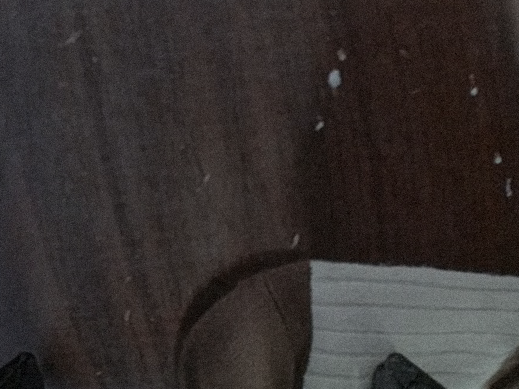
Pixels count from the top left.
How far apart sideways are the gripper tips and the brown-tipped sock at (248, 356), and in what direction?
0.010m to the right.
